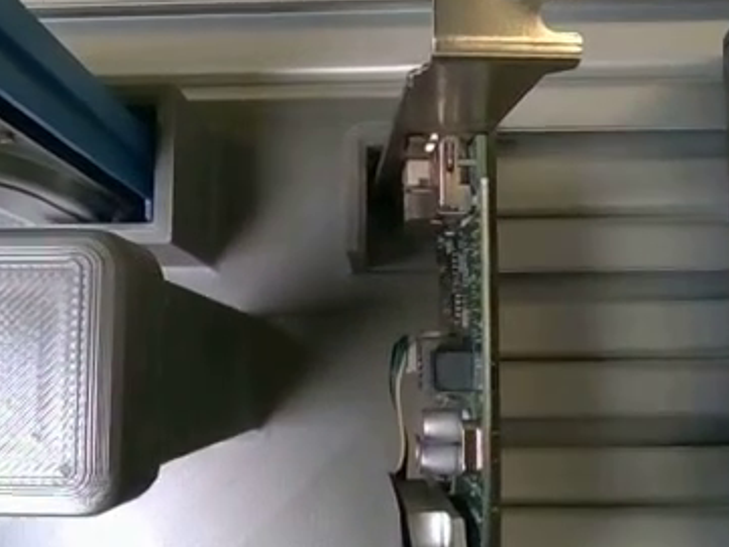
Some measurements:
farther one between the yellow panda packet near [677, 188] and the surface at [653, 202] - not found
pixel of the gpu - [459, 338]
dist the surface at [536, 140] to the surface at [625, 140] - 25 mm
